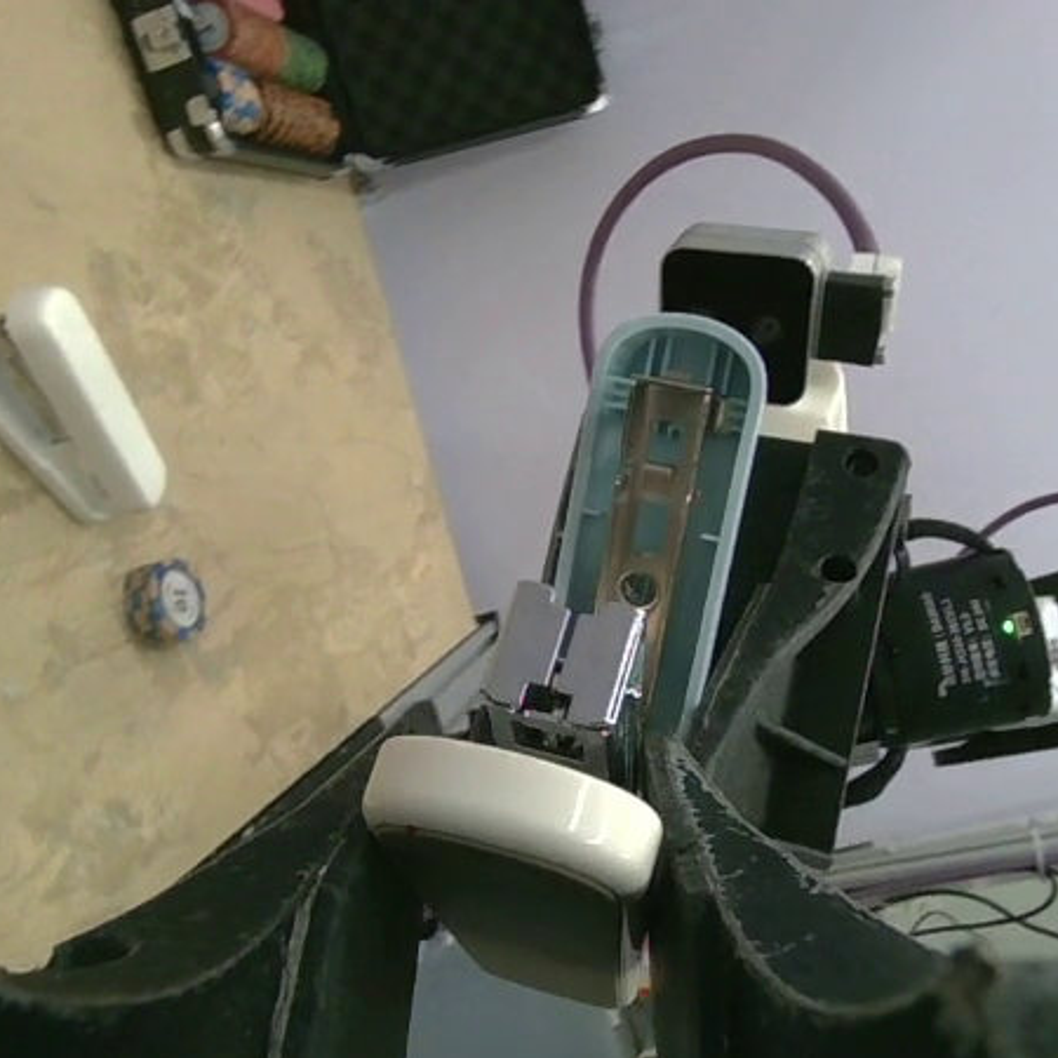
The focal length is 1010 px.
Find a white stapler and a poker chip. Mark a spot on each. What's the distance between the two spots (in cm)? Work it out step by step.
White stapler: at (22, 363), depth: about 38.6 cm
Poker chip: at (161, 586), depth: about 46.2 cm
Offset across the image: about 9.0 cm
Depth offset = 46.2 - 38.6 = 7.6 cm
Straight-line distance = sqrt(offset across the image^2 + depth offset^2) = sqrt(9.0^2 + 7.6^2) = 11.8 cm
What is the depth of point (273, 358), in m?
0.648
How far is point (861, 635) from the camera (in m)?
0.233
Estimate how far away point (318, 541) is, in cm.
65.0
